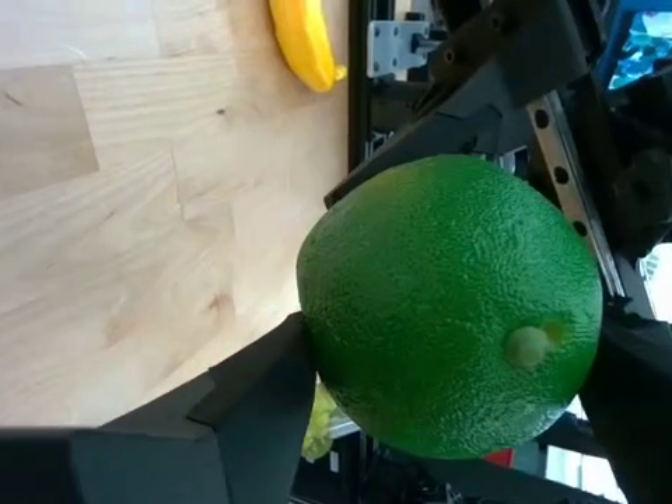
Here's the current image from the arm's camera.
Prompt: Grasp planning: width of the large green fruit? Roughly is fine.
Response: 6 centimeters

